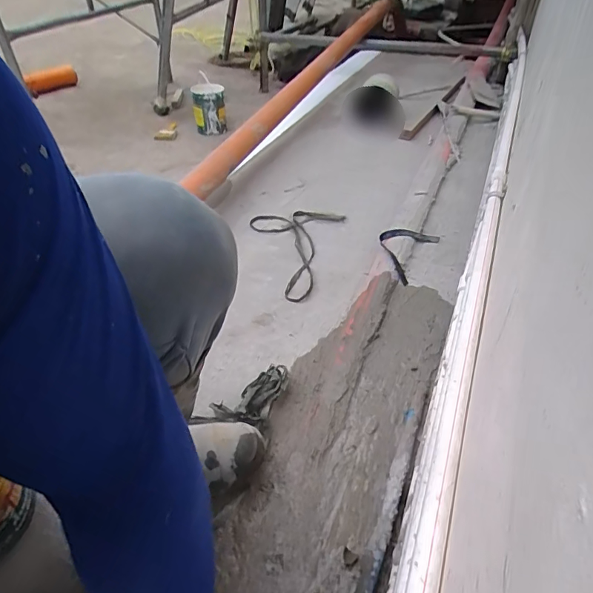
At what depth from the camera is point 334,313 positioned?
3.179 ft

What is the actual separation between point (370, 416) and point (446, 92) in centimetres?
149.4

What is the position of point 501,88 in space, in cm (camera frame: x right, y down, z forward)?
(89.4, -90.7, 195.0)

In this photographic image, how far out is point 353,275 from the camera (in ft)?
3.509

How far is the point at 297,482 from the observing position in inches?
27.34

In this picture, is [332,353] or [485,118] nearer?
[332,353]

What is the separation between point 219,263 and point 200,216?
0.148ft

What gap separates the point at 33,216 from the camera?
196 mm

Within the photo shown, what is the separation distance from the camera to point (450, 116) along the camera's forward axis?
1.662 m

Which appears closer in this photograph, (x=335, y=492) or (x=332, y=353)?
(x=335, y=492)

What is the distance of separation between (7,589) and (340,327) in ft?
2.218

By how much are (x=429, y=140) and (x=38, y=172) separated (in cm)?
149.4

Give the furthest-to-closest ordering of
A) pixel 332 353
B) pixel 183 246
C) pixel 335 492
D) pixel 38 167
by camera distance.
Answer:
1. pixel 332 353
2. pixel 335 492
3. pixel 183 246
4. pixel 38 167

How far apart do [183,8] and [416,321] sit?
1.870m

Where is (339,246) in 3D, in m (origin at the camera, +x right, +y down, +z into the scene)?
(0.108, -0.127, 1.134)

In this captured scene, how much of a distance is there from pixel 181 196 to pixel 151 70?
1.974 meters

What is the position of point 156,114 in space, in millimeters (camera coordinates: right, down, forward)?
(-652, -849, 2085)

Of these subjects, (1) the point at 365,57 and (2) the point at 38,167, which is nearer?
(2) the point at 38,167

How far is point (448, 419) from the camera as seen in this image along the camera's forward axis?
486mm

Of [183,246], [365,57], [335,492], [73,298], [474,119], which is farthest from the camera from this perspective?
[365,57]

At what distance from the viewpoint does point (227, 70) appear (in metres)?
2.366

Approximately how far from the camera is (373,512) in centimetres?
66.5

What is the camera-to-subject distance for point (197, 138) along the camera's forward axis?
1.981 m
